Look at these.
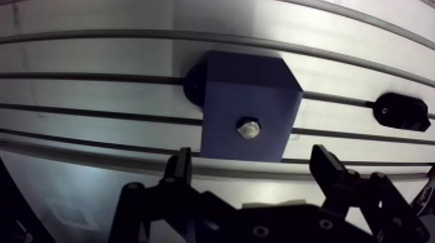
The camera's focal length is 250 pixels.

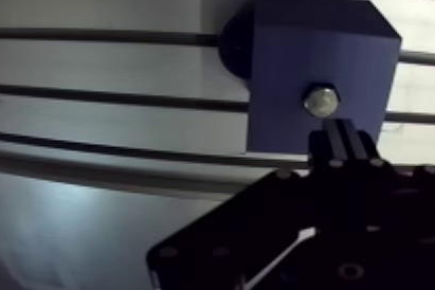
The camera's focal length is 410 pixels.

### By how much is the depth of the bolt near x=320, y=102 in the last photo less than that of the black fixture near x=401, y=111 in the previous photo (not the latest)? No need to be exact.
4 cm

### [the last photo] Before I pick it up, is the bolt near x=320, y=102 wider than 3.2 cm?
No

